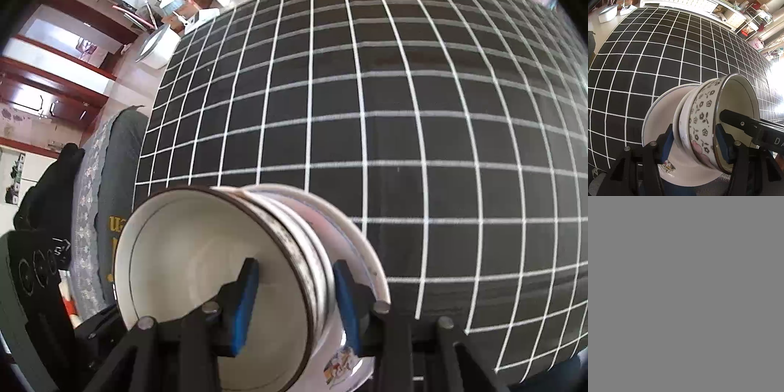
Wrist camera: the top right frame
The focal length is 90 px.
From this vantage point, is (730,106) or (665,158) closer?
(665,158)

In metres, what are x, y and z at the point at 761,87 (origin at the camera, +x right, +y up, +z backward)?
(0.312, 0.048, -0.290)

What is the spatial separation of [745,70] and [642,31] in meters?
0.35

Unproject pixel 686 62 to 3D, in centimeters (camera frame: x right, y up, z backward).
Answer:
(0.0, 7.9, -19.5)

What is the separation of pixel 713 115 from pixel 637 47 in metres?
0.21

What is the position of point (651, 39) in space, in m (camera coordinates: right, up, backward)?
(-0.089, 0.143, -0.182)

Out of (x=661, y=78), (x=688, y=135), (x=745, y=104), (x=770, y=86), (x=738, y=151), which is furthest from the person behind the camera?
(x=770, y=86)

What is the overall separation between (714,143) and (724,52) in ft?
0.91

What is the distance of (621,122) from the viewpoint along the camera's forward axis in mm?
127

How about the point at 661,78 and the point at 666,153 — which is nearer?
the point at 666,153

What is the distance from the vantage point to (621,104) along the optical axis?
13.4 cm

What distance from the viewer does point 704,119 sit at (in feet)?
0.24

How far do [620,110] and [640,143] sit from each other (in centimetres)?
6.6

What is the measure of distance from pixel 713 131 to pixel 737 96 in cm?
10.1

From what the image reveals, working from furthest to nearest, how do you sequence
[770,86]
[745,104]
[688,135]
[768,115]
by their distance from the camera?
[770,86], [768,115], [745,104], [688,135]

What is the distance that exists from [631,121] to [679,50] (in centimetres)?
18.0

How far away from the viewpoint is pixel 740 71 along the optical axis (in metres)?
0.25

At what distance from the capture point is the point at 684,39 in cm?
21.3

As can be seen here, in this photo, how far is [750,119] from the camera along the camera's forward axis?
8.6 cm

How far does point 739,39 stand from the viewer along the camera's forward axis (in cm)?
33.4

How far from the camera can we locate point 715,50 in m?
0.24

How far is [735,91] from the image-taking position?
0.14 metres

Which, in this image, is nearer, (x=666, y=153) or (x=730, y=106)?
(x=666, y=153)
